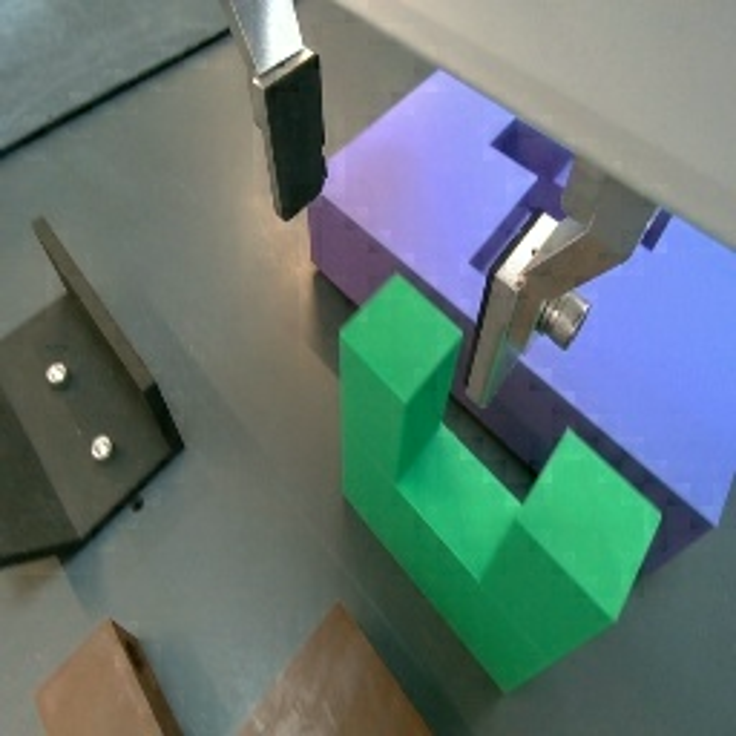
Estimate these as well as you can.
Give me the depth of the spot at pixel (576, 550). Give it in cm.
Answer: 11.9cm.
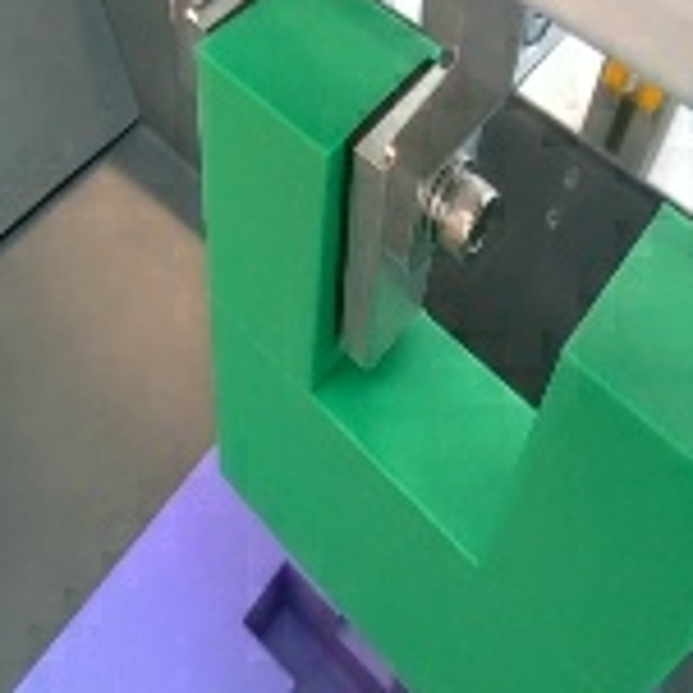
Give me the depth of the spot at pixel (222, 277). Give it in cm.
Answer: 14.9cm.
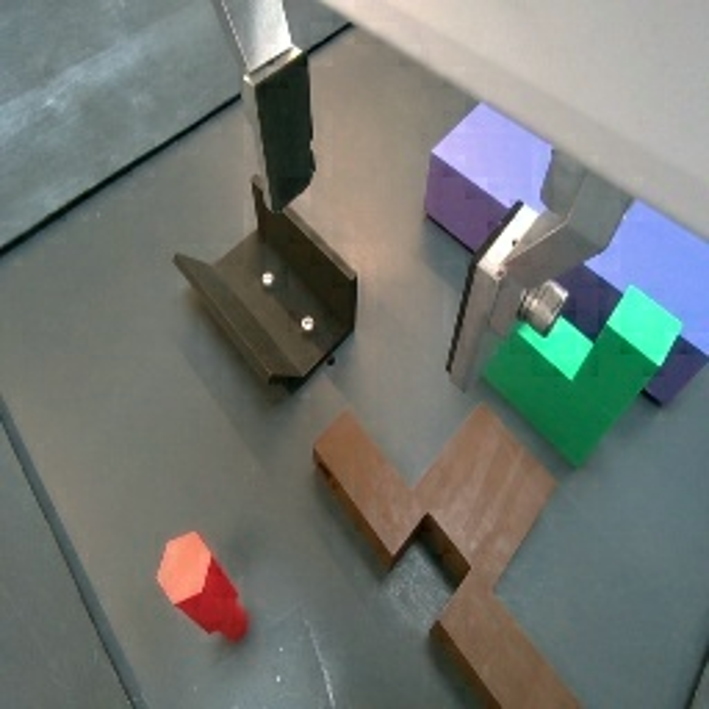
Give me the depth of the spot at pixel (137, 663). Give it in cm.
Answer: 25.1cm.
